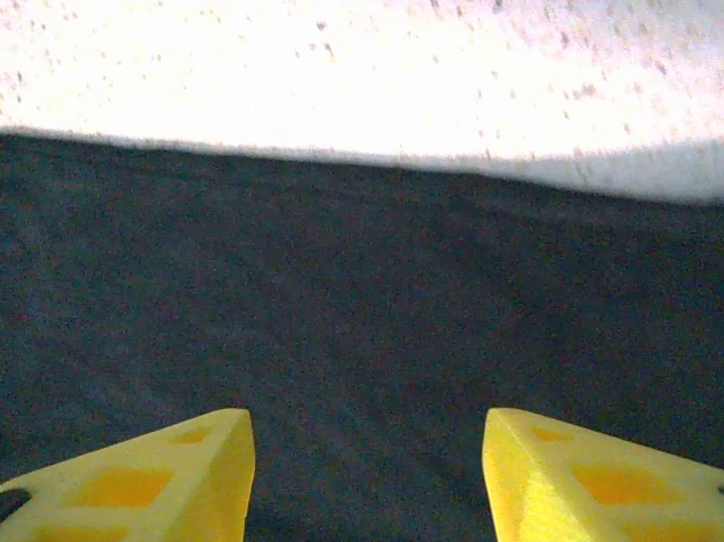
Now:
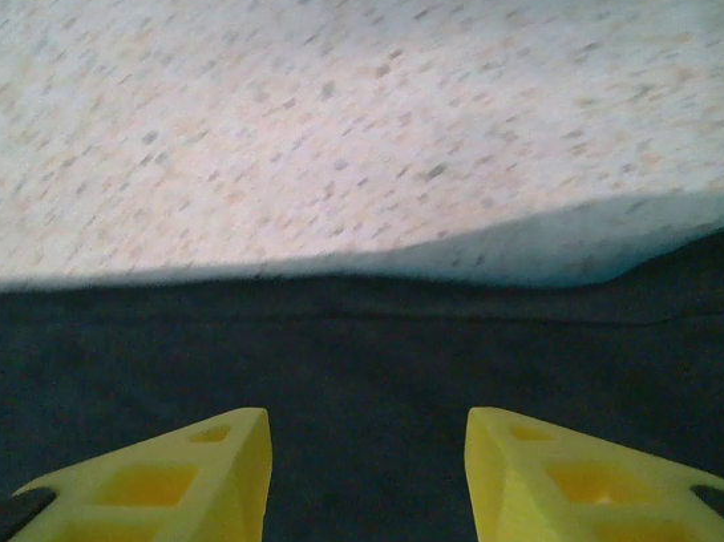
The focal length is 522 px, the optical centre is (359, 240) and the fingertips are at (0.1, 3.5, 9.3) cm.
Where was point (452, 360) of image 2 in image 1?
[566, 267]
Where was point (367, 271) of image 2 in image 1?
[499, 174]
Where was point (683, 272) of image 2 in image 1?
out of view
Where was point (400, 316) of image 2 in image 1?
[523, 220]
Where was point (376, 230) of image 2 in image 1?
[514, 139]
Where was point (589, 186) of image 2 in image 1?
out of view
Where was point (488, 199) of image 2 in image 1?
[630, 124]
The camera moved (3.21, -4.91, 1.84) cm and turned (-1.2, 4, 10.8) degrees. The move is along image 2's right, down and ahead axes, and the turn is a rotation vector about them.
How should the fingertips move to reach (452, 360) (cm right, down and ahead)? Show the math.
In image 1: (566, 267)
Lens distortion: small
Without the rotation = (566, 267) rotated by (1.2, -4, -10.8) degrees = (525, 221)
Parallax in y = 221 − 360 = -139 px
Pixels from centre = 221 − 240 = -19 px
Depth = (focal length × move down − pixels from centre × move ahead) ÷ parallax = (522 × (-4.91) − (-19) × 1.84) ÷ (-139) = (-2563.02 − (-34.96)) ÷ (-139) = -2528.06 ÷ (-139) = 18.2 cm
Right of the camera = (x − centre x) × depth ÷ focal length = (452 − 359) × 18.2 ÷ 522 = 3.2 cm
Down from the camera = (y − centre y) × depth ÷ focal length = (360 − 240) × 18.2 ÷ 522 = 4.2 cm
From the fingertips = (right, down, depth) − fingertips = (3.2, 4.2, 18.2) − (0.1, 3.5, 9.3) = (3.1, 0.7, 8.9) cm
Between the fingers? no
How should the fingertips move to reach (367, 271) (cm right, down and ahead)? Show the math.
In image 1: (499, 174)
Lens distortion: small
Without the rotation = (499, 174) rotated by (1.2, -4, -10.8) degrees = (446, 143)
Parallax in y = 143 − 271 = -128 px
Pixels from centre = 143 − 240 = -97 px
Depth = (focal length × move down − pixels from centre × move ahead) ÷ parallax = (522 × (-4.91) − (-97) × 1.84) ÷ (-128) = (-2563.02 − (-178.48)) ÷ (-128) = -2384.54 ÷ (-128) = 18.6 cm
Right of the camera = (x − centre x) × depth ÷ focal length = (367 − 359) × 18.6 ÷ 522 = 0.3 cm
Down from the camera = (y − centre y) × depth ÷ focal length = (271 − 240) × 18.6 ÷ 522 = 1.1 cm
From the fingertips = (right, down, depth) − fingertips = (0.3, 1.1, 18.6) − (0.1, 3.5, 9.3) = (0.2, -2.4, 9.3) cm
Between the fingers? no
